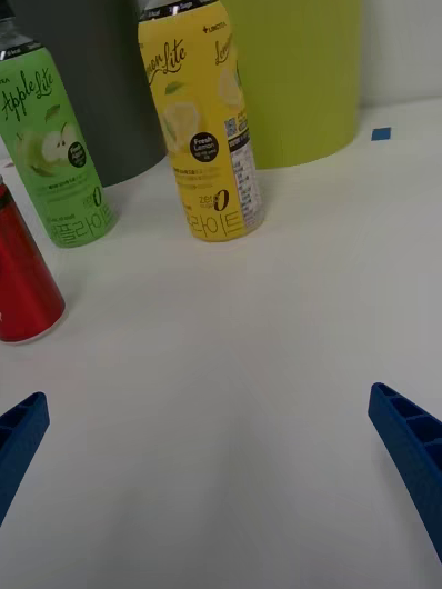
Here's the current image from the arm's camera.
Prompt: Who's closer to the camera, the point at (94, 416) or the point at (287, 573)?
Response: the point at (287, 573)

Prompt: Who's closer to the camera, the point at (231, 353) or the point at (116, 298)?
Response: the point at (231, 353)

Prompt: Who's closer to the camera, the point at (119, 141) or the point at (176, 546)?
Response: the point at (176, 546)

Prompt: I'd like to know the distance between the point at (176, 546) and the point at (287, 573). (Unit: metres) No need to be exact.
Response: 0.04 m

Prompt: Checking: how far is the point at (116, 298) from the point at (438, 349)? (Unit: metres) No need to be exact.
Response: 0.21 m

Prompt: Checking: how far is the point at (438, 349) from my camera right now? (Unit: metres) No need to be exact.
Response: 0.22 m

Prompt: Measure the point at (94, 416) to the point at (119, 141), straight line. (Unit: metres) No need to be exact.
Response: 0.36 m

